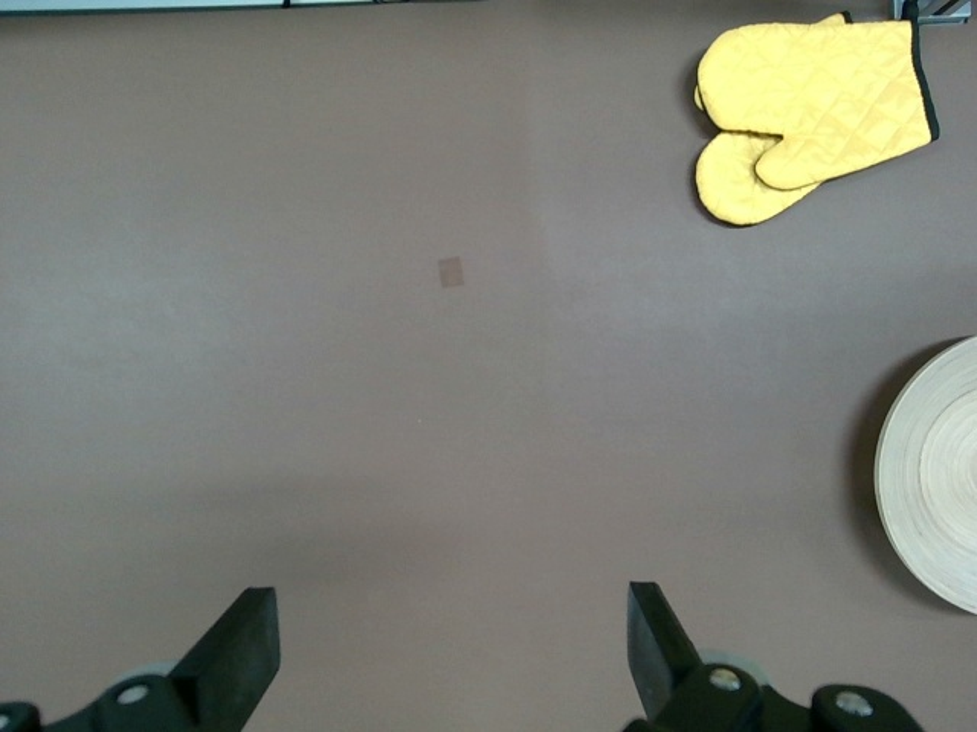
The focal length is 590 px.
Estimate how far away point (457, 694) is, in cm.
62.2
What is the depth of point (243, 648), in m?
0.131
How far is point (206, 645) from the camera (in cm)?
12.1
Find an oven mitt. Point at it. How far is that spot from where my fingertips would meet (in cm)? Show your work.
Where the fingertips would meet: pixel (456, 596), depth ≈ 16.4 cm
Oven mitt: pixel (840, 90), depth ≈ 59.1 cm
Forward = object depth - fingertip depth = 59.1 - 16.4 = 42.7 cm
Right of the fingertips ≈ 36.0 cm
Down from the fingertips ≈ -34.7 cm
Total distance = √(forward² + right² + down²) = √(42.7² + 36.0² + (-34.7)²) = 65.8 cm
